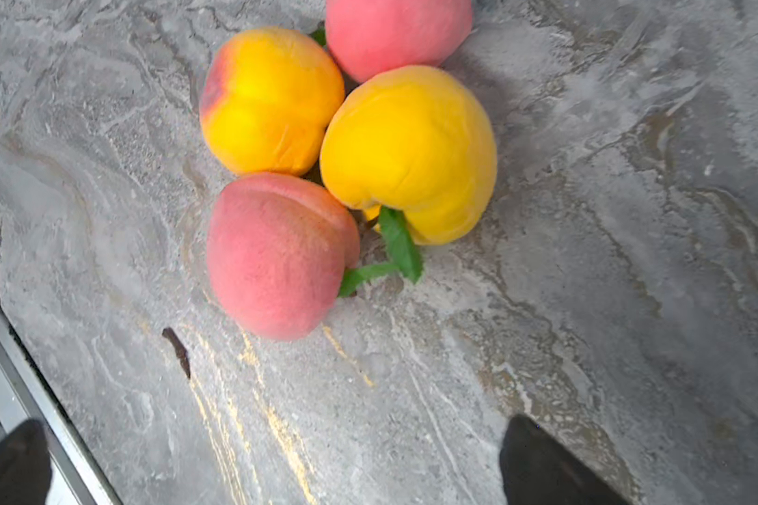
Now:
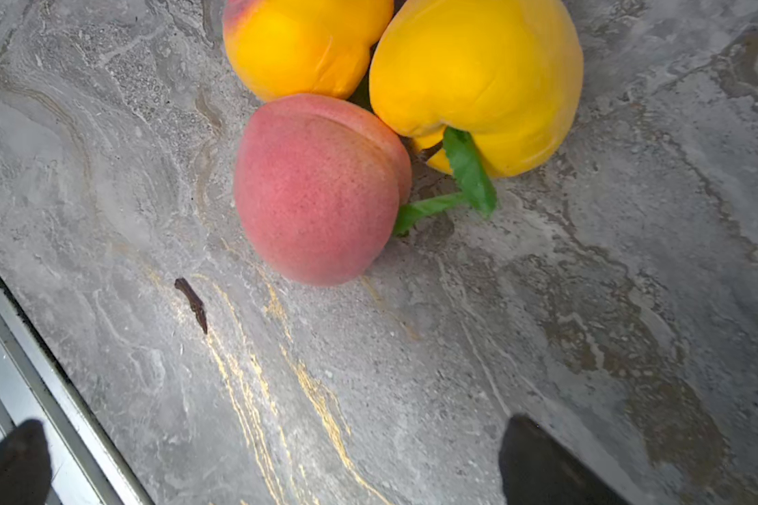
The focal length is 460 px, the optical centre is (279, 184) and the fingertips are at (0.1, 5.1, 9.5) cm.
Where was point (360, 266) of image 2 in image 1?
[312, 324]
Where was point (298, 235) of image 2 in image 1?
[254, 299]
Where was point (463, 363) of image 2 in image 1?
[410, 408]
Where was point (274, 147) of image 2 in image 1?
[235, 223]
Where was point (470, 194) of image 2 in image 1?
[399, 264]
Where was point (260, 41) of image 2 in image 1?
[228, 128]
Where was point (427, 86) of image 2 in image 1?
[358, 173]
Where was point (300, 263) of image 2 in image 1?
[258, 322]
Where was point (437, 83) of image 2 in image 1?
[366, 171]
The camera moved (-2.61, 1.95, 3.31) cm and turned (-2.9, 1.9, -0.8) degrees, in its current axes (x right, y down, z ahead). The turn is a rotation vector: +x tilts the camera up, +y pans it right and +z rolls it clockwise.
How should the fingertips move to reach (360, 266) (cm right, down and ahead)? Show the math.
Same point in image 1: (312, 324)
Lens distortion: small
Without the rotation = (312, 324) rotated by (2.9, -1.9, 0.8) degrees = (295, 299)
Disparity in x = 295 - 360 = -65 px
Pixels from centre = 295 - 279 = 16 px
Depth = (focal length * move right - pixels from centre * move ahead) / disparity = (460 * (-2.61) - 16 * 3.31) / (-65) = (-1200.6 - 52.96) / (-65) = -1253.56 / (-65) = 19.3 cm
Right of the camera: about 3.4 cm
Down from the camera: about 3.2 cm
Offset = (right, down, depth) - fingertips = (3.4, 3.2, 19.3) - (0.1, 5.1, 9.5) = (3.3, -1.9, 9.8) cm
Between the fingers? no
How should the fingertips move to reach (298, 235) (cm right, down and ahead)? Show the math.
Same point in image 1: (254, 299)
Lens distortion: small
Without the rotation = (254, 299) rotated by (2.9, -1.9, 0.8) degrees = (238, 274)
Disparity in x = 238 - 298 = -60 px
Pixels from centre = 238 - 279 = -41 px
Depth = (focal length * move right - pixels from centre * move ahead) / disparity = (460 * (-2.61) - (-41) * 3.31) / (-60) = (-1200.6 - (-135.71)) / (-60) = -1064.89 / (-60) = 17.7 cm
Right of the camera: about 0.7 cm
Down from the camera: about 1.8 cm
Offset = (right, down, depth) - fingertips = (0.7, 1.8, 17.7) - (0.1, 5.1, 9.5) = (0.6, -3.3, 8.2) cm
Between the fingers? no
